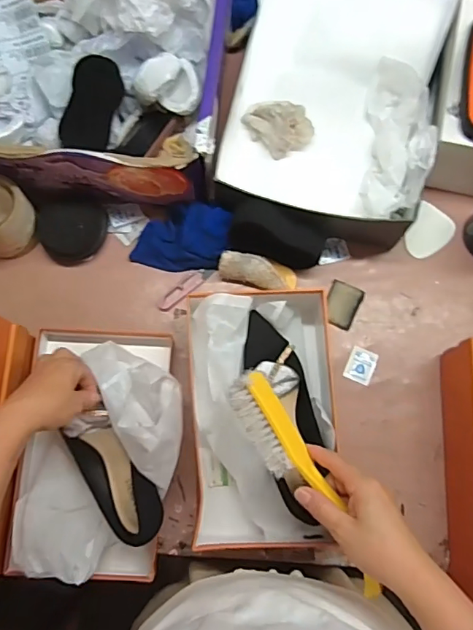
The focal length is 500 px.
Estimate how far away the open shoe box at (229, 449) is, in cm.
60.2
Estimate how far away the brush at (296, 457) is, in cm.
47.3
